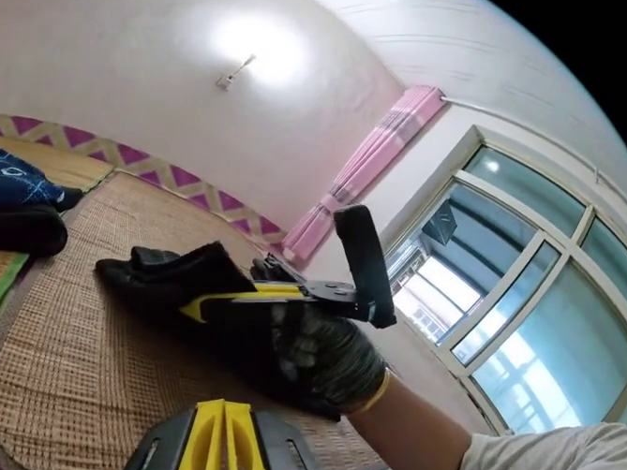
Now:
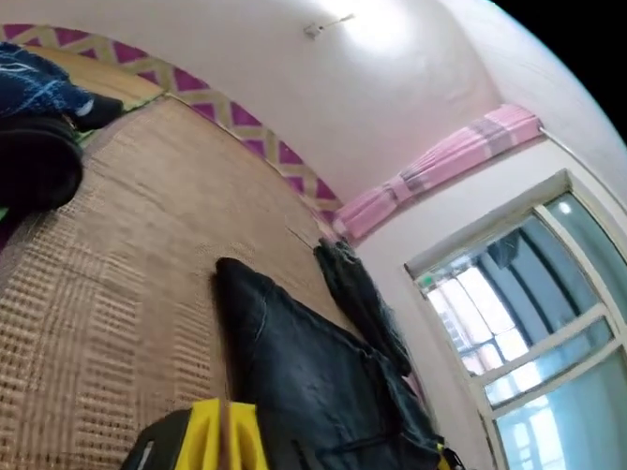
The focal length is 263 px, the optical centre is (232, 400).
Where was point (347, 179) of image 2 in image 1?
[284, 210]
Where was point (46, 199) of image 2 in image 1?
[48, 250]
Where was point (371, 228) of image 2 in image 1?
[315, 247]
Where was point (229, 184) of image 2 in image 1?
[167, 234]
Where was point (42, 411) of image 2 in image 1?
[55, 326]
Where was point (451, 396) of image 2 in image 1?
[423, 369]
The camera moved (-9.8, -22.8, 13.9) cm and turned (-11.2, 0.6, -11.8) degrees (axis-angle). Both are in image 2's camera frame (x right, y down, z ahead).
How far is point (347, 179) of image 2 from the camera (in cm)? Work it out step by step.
Same point in image 1: (284, 210)
Lens distortion: too large to triangulate
Estimated depth ≈ 191.9 cm
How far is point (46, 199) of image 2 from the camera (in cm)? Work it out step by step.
Same point in image 1: (48, 250)
Lens distortion: too large to triangulate
Estimated depth ≈ 18.0 cm
